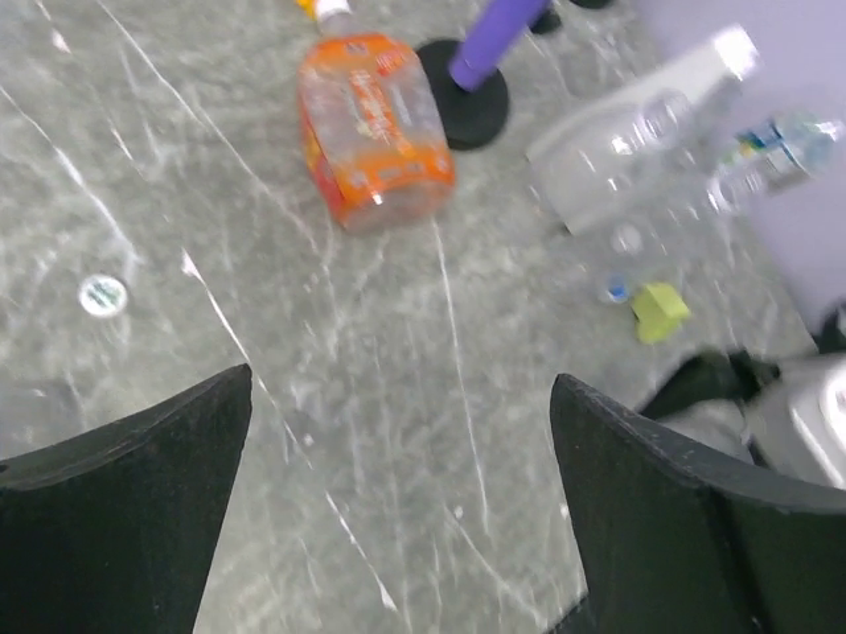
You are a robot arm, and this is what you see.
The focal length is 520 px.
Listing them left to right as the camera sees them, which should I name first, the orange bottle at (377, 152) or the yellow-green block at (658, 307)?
the orange bottle
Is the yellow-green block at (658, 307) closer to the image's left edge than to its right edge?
no
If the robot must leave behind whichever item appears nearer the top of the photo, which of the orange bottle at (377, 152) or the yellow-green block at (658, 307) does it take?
the yellow-green block
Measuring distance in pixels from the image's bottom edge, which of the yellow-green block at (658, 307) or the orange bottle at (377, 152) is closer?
the yellow-green block
